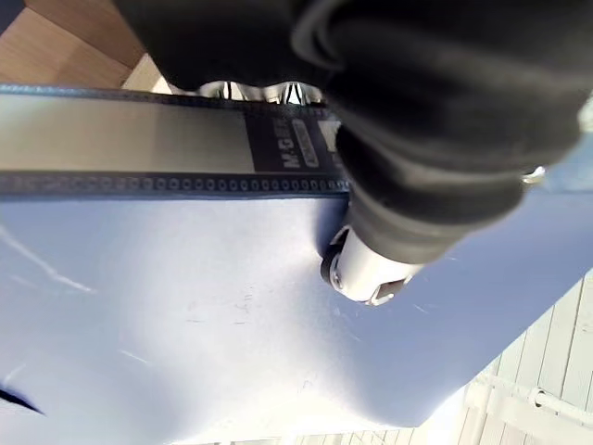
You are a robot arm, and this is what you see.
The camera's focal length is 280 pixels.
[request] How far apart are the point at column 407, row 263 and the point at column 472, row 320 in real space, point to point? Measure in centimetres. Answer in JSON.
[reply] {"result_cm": 10.4}
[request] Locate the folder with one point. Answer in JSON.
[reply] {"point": [185, 324]}
